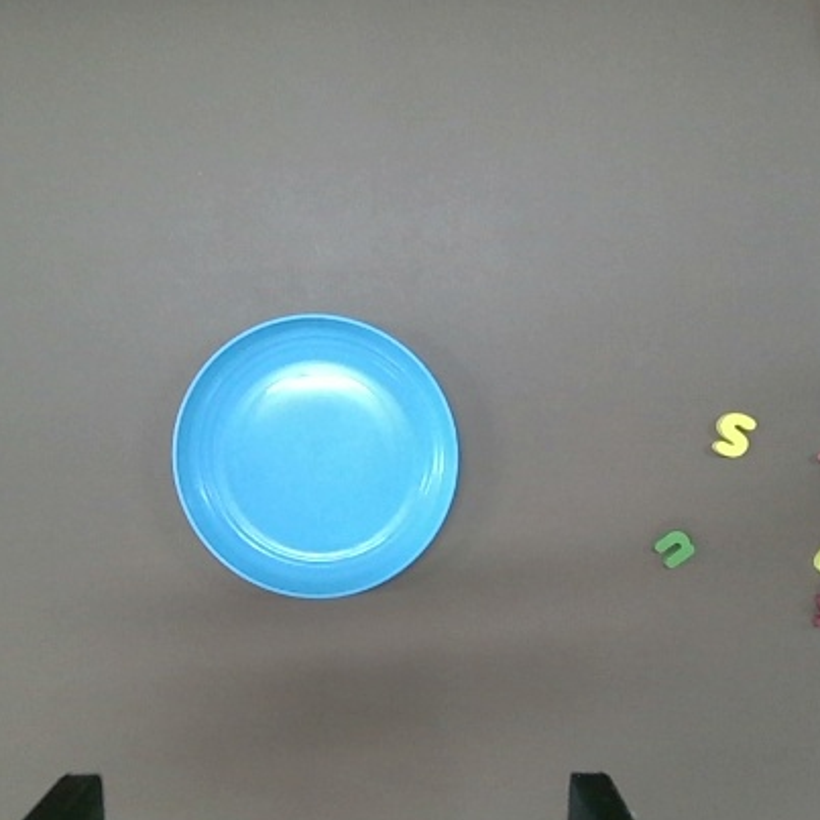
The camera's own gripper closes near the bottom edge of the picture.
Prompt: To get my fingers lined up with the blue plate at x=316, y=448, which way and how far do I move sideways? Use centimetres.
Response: 4.2 centimeters left

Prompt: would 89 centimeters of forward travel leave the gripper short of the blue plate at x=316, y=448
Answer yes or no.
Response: No

